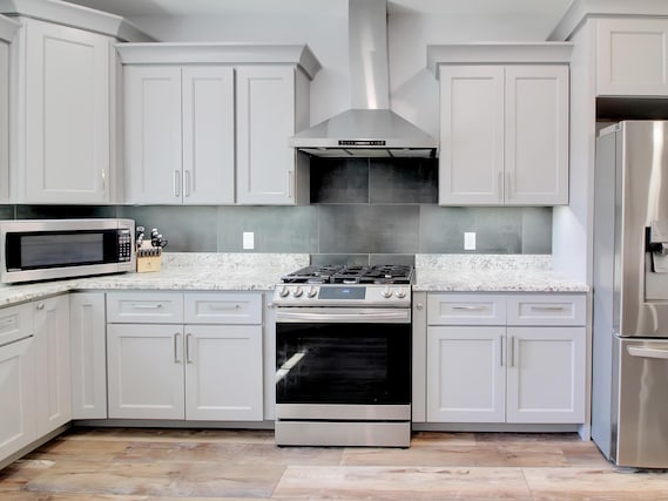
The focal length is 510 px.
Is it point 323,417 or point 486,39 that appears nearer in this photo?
point 323,417

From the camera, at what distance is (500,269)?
338 cm

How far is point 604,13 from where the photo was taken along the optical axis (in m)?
2.67

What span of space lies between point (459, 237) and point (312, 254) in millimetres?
1010

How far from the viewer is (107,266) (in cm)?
307

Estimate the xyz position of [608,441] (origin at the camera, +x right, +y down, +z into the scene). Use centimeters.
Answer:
(139, 97, 252)

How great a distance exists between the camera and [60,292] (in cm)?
276

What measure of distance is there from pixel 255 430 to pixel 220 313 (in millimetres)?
729

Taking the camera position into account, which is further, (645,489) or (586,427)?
(586,427)

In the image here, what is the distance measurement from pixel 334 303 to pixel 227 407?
0.87m

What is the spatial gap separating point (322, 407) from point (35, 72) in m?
2.44

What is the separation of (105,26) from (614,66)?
291cm

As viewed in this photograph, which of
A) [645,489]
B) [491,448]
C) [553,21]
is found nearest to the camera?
[645,489]

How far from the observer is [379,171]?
3448 mm

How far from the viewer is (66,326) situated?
111 inches

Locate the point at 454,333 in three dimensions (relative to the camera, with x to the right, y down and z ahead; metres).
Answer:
(0.67, 0.46, 2.78)

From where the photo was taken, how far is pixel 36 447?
108 inches

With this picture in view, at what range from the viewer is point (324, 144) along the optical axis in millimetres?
2897

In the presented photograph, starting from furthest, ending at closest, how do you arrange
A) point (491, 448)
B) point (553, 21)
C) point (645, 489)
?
point (553, 21) → point (491, 448) → point (645, 489)

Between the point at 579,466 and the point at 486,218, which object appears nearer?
the point at 579,466

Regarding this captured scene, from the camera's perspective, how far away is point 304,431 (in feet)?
9.01

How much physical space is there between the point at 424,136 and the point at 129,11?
2.20m

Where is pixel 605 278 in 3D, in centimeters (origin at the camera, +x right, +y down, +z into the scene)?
(141, 15, 259)
